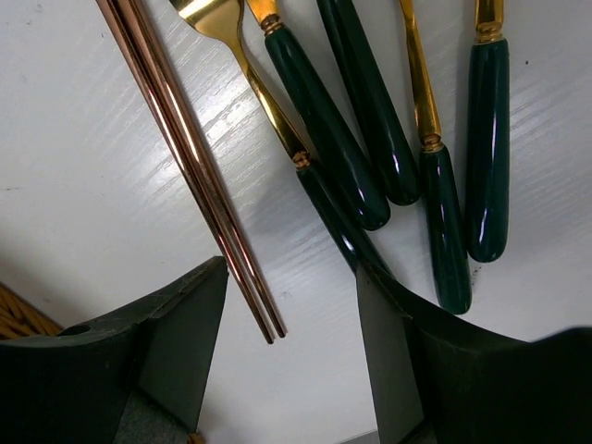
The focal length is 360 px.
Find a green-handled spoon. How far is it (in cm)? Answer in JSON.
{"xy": [487, 138], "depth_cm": 12.4}
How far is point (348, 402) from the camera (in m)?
0.222
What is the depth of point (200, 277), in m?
0.118
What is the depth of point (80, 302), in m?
0.204
